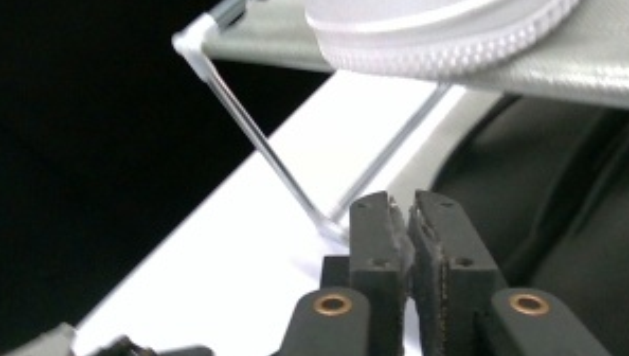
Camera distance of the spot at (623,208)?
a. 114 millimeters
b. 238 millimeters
b.
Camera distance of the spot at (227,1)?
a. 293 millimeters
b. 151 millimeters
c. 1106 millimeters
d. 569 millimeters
a.
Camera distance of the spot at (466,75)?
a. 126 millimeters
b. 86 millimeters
a.
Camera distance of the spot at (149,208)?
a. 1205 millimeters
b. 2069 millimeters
a.
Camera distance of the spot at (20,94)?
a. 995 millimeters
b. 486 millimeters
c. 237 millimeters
a.
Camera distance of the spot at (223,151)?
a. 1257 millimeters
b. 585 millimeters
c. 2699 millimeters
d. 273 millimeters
a.
